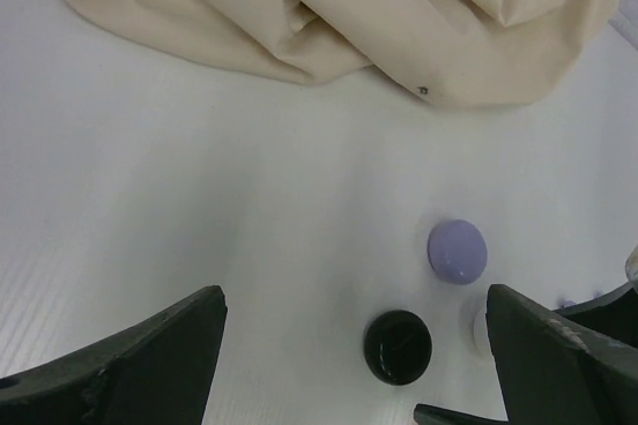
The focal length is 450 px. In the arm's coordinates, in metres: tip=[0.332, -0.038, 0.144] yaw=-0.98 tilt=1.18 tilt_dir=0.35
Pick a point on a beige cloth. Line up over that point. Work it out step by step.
Beige cloth: at (467, 32)
Where the gripper would land: (239, 317)
Offset right in the picture ≈ 0.147 m
Offset up in the picture ≈ 0.214 m
Picture right, in the arm's axes = (cos(yaw), sin(yaw)) = (cos(-0.98), sin(-0.98)) = (0.557, -0.830)
Picture up, in the arm's axes = (-sin(yaw), cos(yaw)) = (0.830, 0.557)
Move = offset right × picture right + offset up × picture up = 0.147 × (0.557, -0.830) + 0.214 × (0.830, 0.557) = (0.259, -0.003) m
New position = tip + move = (0.332, -0.038) + (0.259, -0.003) = (0.591, -0.041) m
Distance to move = √(0.259² + (-0.003)²) = 0.259 m
Already lined up (within 0.02 m)? 0.259 ≥ 0.02, so no
